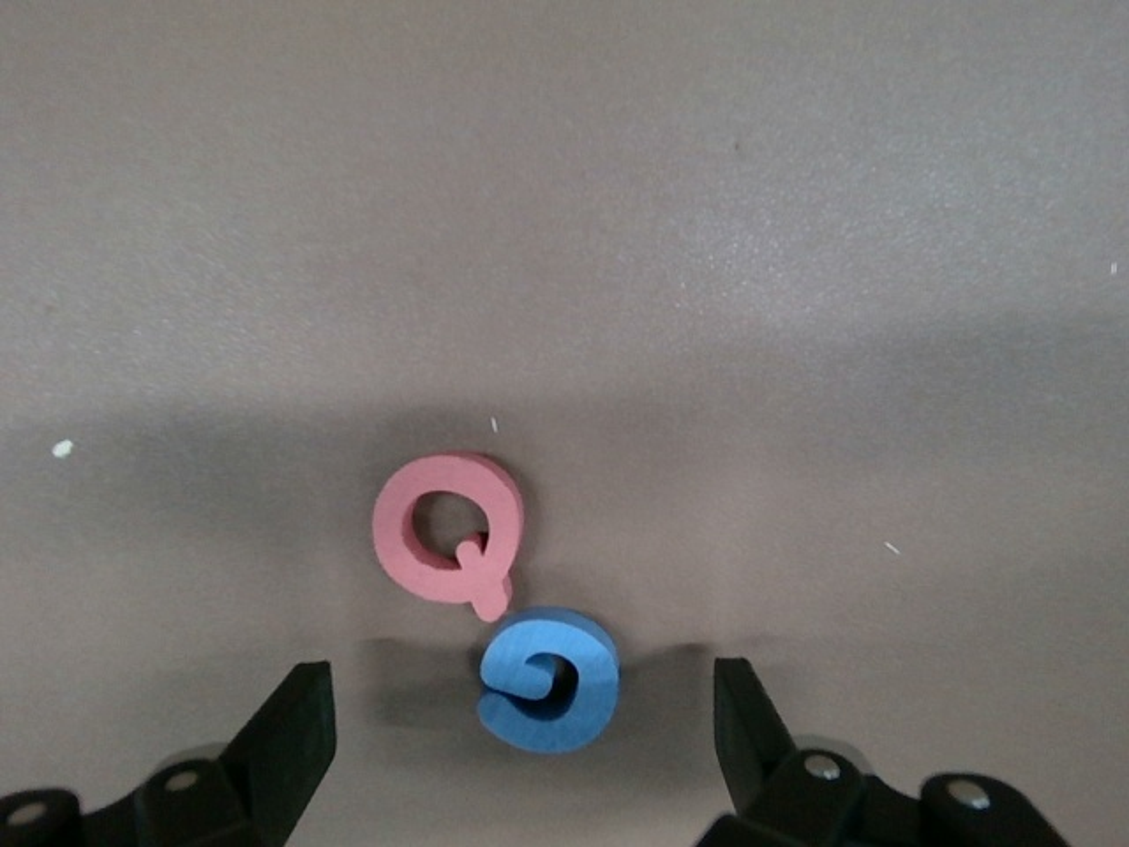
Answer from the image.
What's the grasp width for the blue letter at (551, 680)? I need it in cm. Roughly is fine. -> Best guess: 3 cm.
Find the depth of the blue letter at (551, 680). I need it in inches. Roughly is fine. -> About 6 in.
